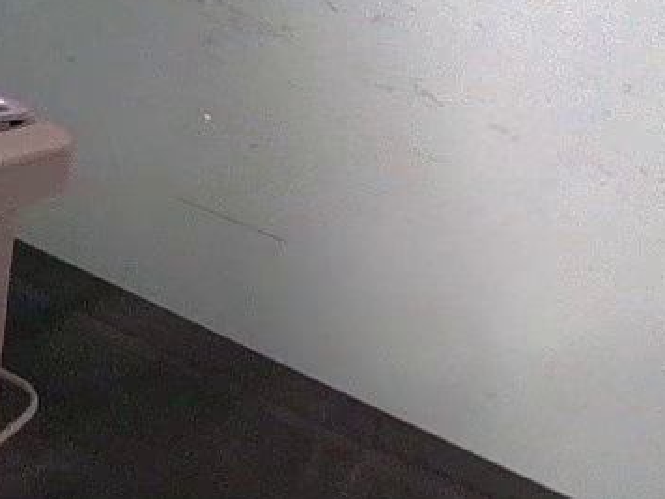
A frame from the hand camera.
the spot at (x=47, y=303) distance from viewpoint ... 62 cm
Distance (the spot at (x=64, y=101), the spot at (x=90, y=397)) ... 35 cm
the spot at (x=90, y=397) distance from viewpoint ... 55 cm
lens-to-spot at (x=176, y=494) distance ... 48 cm
